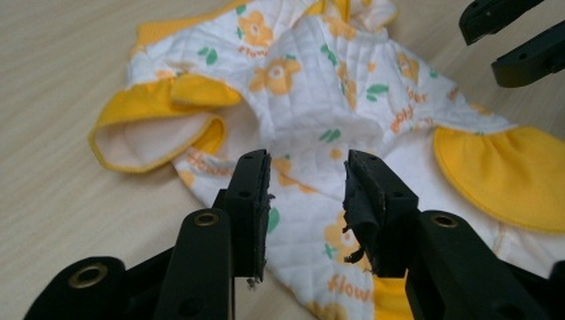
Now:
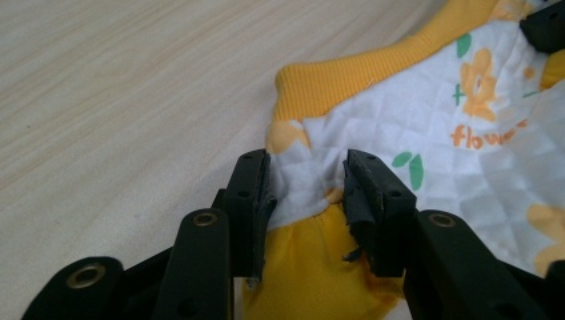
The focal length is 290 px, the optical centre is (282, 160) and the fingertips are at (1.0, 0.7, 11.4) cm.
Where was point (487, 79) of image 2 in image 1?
[263, 28]
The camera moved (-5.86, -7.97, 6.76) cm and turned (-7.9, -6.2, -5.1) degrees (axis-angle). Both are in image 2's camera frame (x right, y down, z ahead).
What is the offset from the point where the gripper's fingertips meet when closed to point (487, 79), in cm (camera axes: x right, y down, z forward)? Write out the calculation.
Match in image 1: (263, 28)
Lens distortion: small
With the camera's turn undone = (263, 28) rotated by (7.9, 6.2, 5.1) degrees = (309, -24)
Disparity in x = 309 - 487 = -178 px
Pixels from centre = 309 - 282 = 27 px
Depth = (focal length * move right - pixels from centre * move ahead) / disparity = (290 * (-5.86) - 27 * 6.76) / (-178) = (-1699.4 - 182.52) / (-178) = -1881.92 / (-178) = 10.6 cm
Right of the camera = (x - centre x) * depth / focal length = (487 - 282) * 10.6 / 290 = 7.5 cm
Down from the camera = (y - centre y) * depth / focal length = (79 - 160) * 10.6 / 290 = -3.0 cm
Offset = (right, down, depth) - fingertips = (7.5, -3.0, 10.6) - (1.0, 0.7, 11.4) = (6.5, -3.7, -0.8) cm
Between the fingers? no
